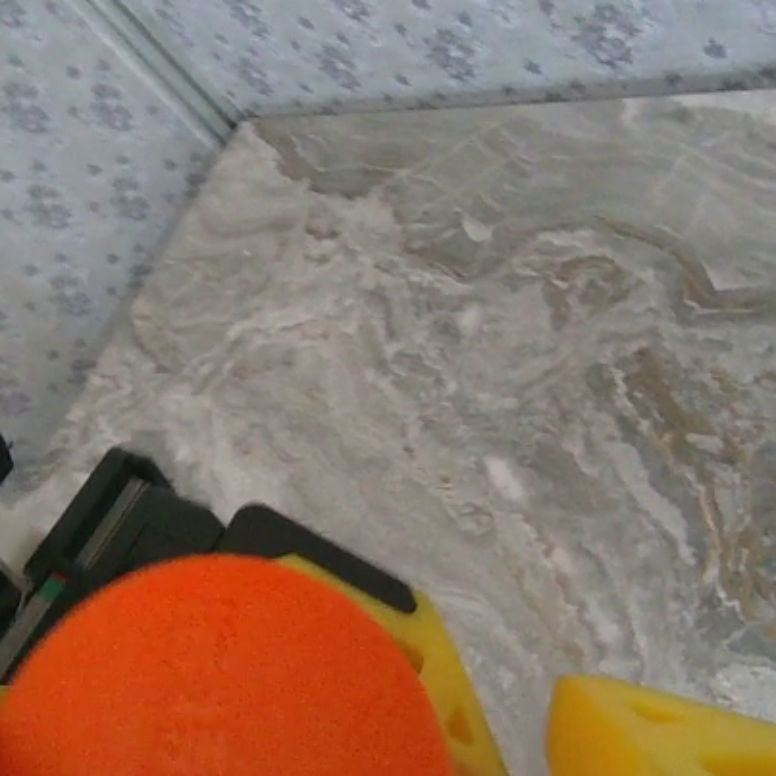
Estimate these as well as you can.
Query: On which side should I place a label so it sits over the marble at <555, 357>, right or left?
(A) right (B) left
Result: (A)
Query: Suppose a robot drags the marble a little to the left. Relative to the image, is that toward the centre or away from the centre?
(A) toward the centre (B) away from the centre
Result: (A)
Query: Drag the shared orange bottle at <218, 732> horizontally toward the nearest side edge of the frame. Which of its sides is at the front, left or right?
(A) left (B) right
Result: (A)
